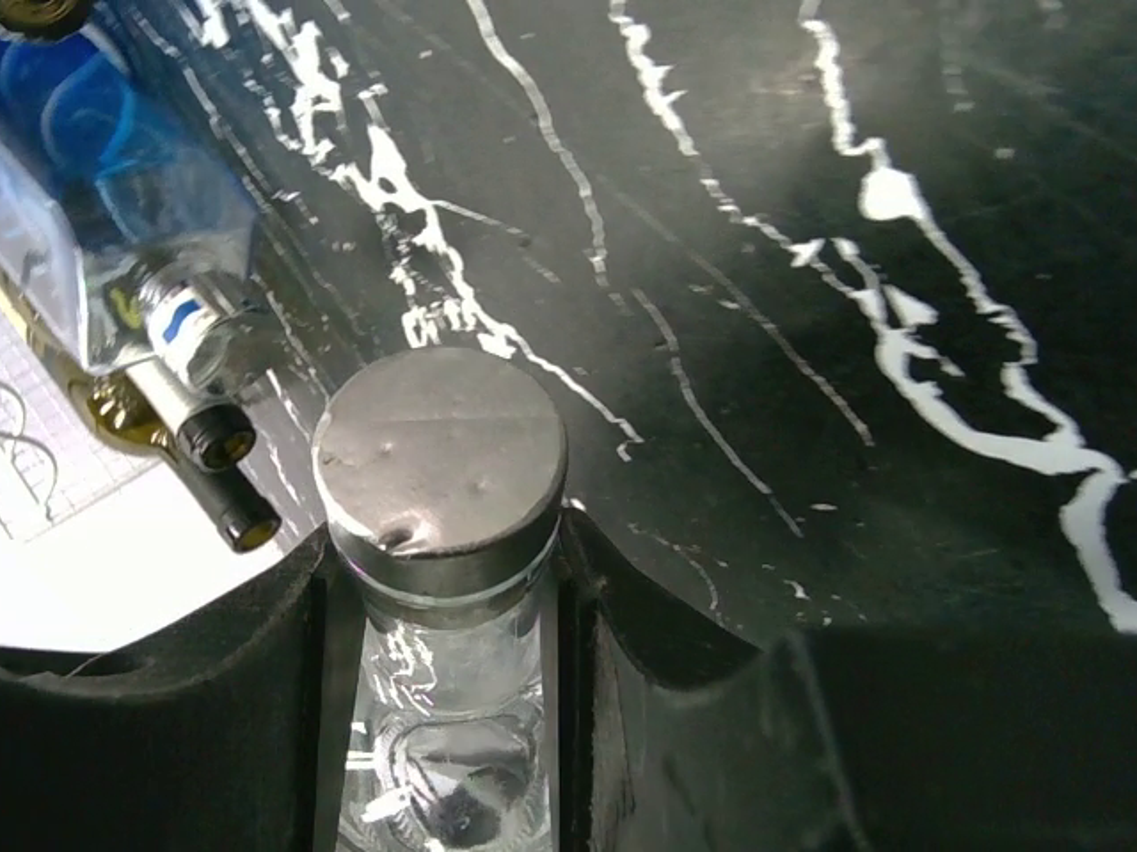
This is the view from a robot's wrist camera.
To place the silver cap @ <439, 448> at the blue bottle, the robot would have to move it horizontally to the left in the image.
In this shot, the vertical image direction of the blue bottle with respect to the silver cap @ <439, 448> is up.
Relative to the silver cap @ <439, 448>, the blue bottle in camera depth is farther.
